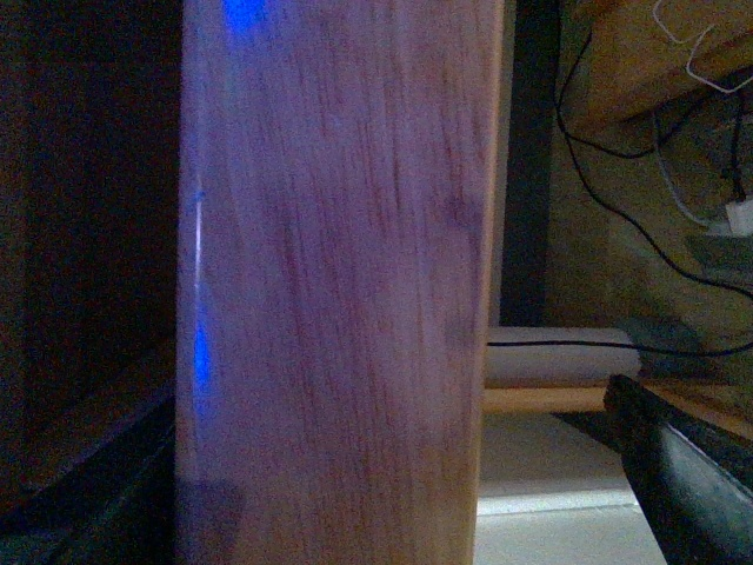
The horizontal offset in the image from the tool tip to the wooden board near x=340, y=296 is 0.014 meters to the left.
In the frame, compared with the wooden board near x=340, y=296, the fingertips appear lower.
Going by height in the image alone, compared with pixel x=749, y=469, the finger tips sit higher.
